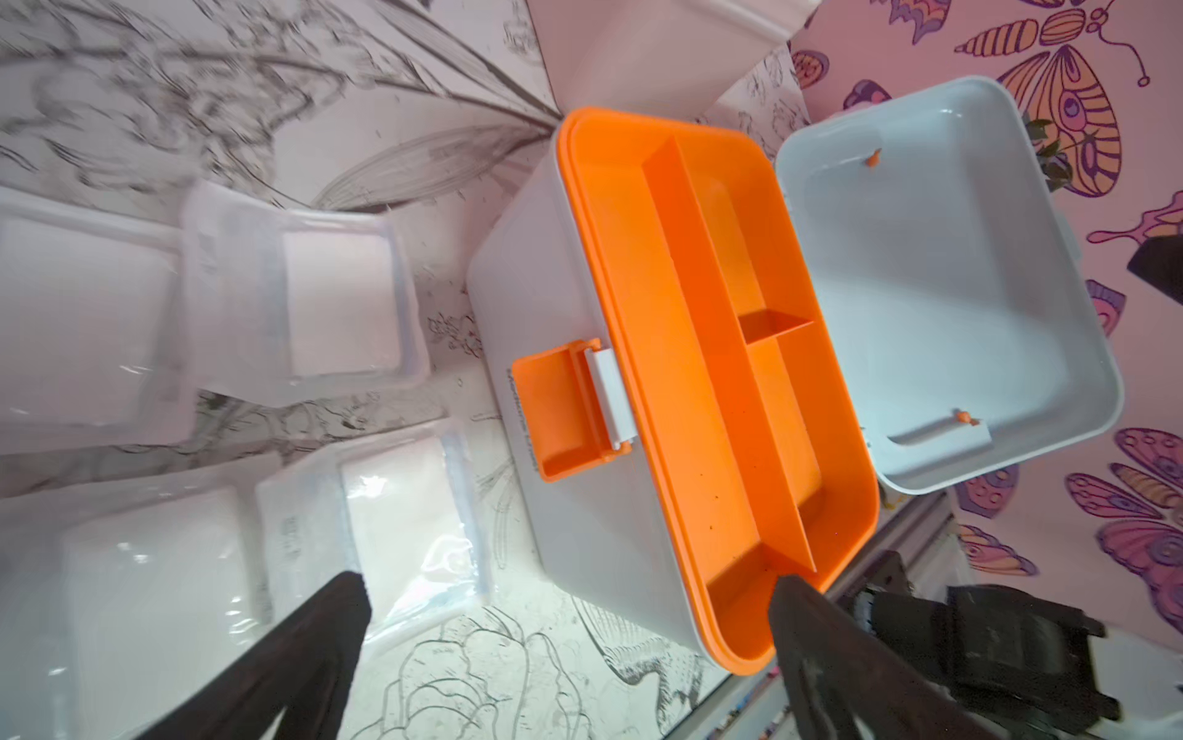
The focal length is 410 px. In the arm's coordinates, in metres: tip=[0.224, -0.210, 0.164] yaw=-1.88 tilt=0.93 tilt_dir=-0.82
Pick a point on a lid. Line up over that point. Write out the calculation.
Lid: at (979, 368)
Spot straight below the gripper: (411, 543)
Gap right in the image ≈ 0.280 m
Gap up in the image ≈ 0.090 m
Image right, in the arm's axes = (cos(yaw), sin(yaw)) = (cos(-1.88), sin(-1.88)) = (-0.304, -0.953)
Image up, in the arm's axes = (-sin(yaw), cos(yaw)) = (0.953, -0.304)
Move = gap right · image right + gap up · image up = 0.280 · (-0.304, -0.953) + 0.090 · (0.953, -0.304) = (0.001, -0.294) m
Target = tip + move = (0.224, -0.210) + (0.001, -0.294) = (0.225, -0.504) m
Length of the move = √(0.001² + (-0.294)²) = 0.294 m
Lined up before the move (within 0.02 m)? 0.294 ≥ 0.02, so no
